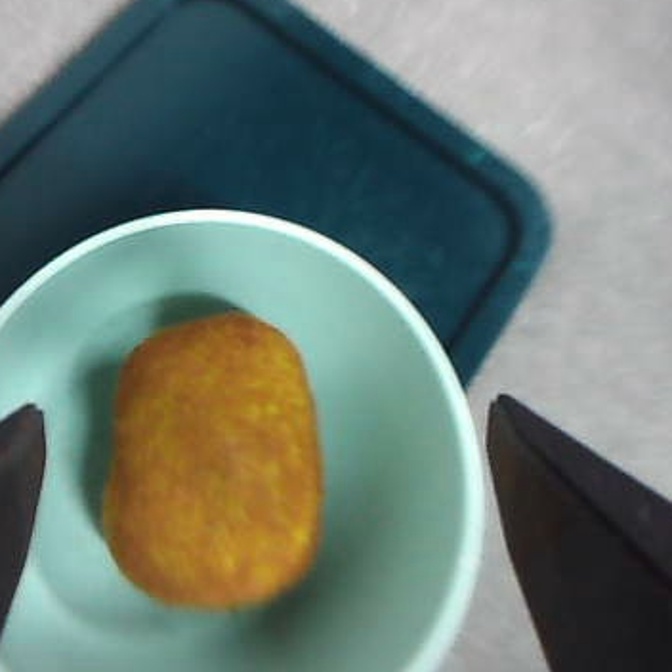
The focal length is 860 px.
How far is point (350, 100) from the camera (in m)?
0.301
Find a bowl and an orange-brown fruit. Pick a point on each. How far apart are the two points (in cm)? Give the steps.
Bowl: pixel (380, 602), depth ≈ 20.8 cm
Orange-brown fruit: pixel (214, 483), depth ≈ 19.9 cm
Offset in the image plane ≈ 5.0 cm
Depth offset = 20.8 - 19.9 = 0.9 cm
Straight-line distance = √(offset in the image plane² + depth offset²) = √(5.0² + 0.9²) = 5.1 cm
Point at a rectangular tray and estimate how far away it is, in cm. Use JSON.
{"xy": [210, 96], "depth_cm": 29.2}
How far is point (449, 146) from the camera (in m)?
0.298
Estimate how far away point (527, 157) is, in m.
0.310
